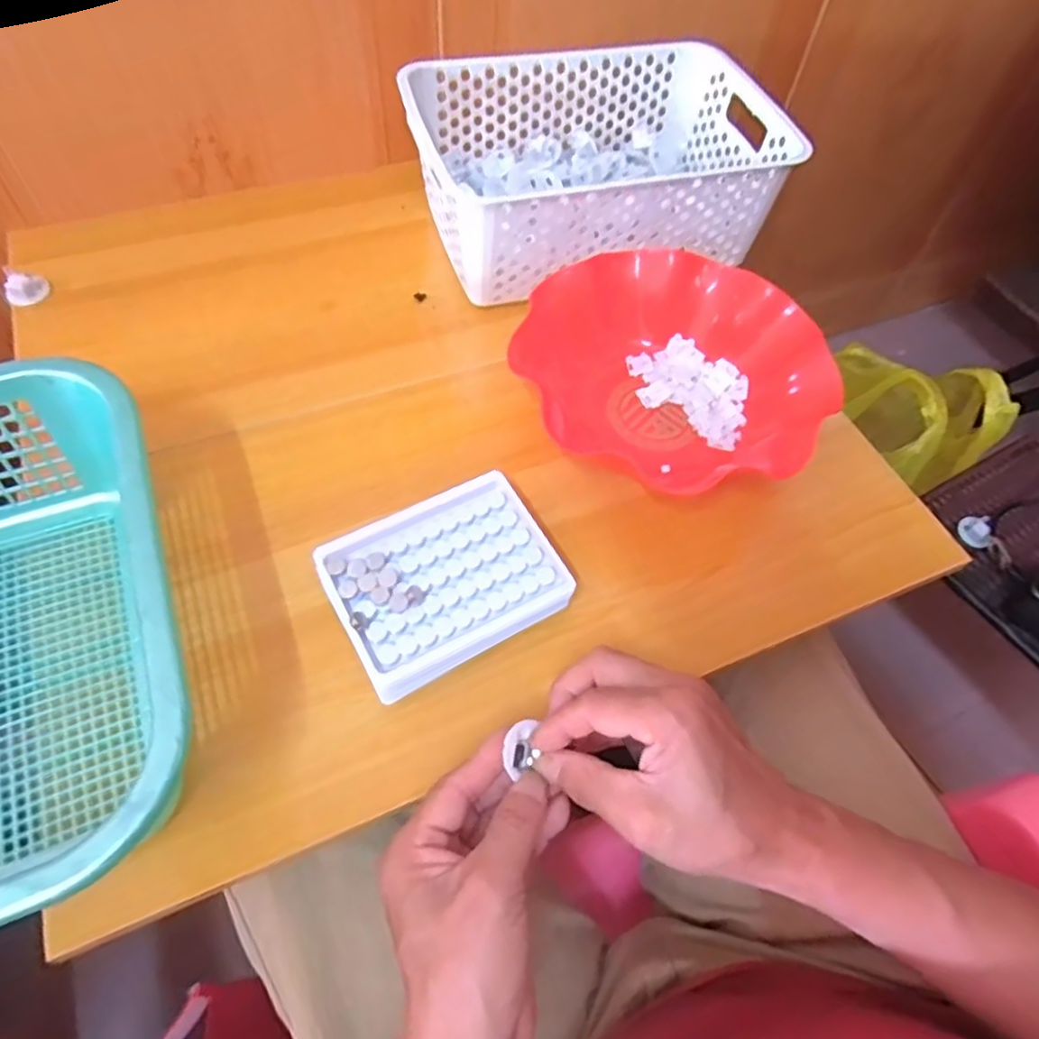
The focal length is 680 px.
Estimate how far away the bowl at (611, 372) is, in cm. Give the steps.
Edges: (511, 370), (839, 370)
Physical size ≈ 25.1 cm
Size in pixels = 839 - 511 = 328 px
Depth = focal length * physical size / size in pixels = 680 * 25.1 / 328 = 52.0 cm
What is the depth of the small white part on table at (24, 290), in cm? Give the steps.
Edges: (3, 287), (51, 287)
Physical size ≈ 4.0 cm
Size in pixels = 51 - 3 = 48 px
Depth = focal length * physical size / size in pixels = 680 * 4.0 / 48 = 56.7 cm
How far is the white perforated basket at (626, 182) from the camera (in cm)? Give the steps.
Edges: (428, 208), (811, 143)
Physical size ≈ 34.9 cm
Size in pixels = sqrt((811 - 428)^2 + (208 - 143)^2) = 388 px
Depth = focal length * physical size / size in pixels = 680 * 34.9 / 388 = 61.2 cm
